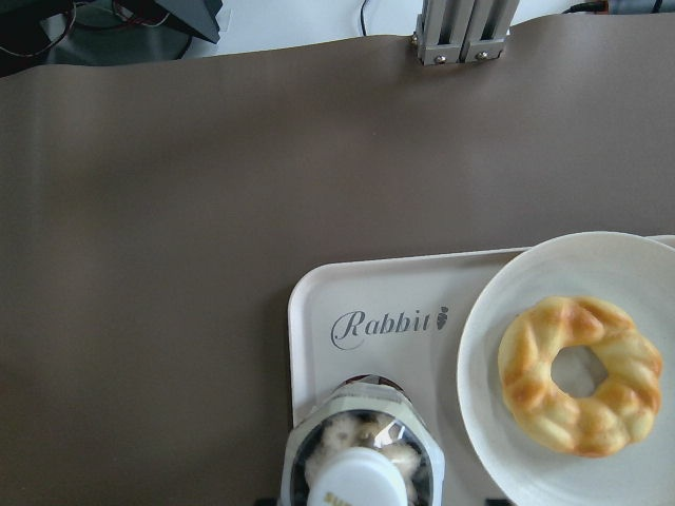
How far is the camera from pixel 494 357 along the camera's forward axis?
34.4cm

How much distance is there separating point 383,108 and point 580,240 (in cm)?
18.2

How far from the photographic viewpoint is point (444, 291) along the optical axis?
0.36 m

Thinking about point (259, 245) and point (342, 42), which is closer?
point (259, 245)

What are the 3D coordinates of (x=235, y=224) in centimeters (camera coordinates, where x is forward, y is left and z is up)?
(38.9, 8.2, 2.2)

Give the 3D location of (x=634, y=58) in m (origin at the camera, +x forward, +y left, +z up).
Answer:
(0.391, -0.238, 0.156)

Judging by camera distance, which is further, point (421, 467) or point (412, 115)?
point (412, 115)

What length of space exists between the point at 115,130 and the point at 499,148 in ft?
1.04

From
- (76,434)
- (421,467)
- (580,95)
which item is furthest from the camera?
(580,95)

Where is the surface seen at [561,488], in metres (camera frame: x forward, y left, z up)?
(0.328, -0.150, -0.160)

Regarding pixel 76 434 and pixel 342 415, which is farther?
pixel 76 434

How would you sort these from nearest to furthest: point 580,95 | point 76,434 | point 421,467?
point 421,467 < point 76,434 < point 580,95

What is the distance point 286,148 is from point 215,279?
121 millimetres

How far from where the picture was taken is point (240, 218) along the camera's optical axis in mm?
389

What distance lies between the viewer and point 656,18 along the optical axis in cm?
39.7

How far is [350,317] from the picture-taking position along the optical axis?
36.5cm

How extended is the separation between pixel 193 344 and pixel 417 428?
21.4cm

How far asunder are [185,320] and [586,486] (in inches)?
12.12

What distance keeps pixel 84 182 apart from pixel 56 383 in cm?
16.2

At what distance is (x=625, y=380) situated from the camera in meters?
0.32

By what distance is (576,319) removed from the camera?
1.063 feet

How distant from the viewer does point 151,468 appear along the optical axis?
35.5cm

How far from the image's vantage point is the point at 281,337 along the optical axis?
1.206ft
